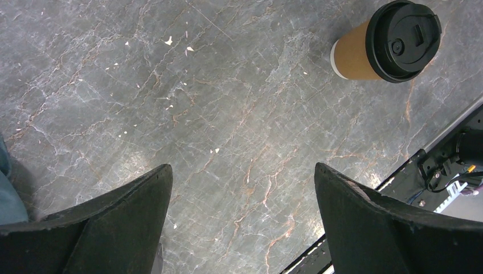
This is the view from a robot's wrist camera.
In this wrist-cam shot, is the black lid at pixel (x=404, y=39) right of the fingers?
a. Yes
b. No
a
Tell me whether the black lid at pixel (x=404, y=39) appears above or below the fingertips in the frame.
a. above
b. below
a
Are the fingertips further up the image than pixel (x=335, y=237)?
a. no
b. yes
b
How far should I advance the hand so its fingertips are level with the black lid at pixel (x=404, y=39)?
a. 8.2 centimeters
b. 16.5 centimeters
b
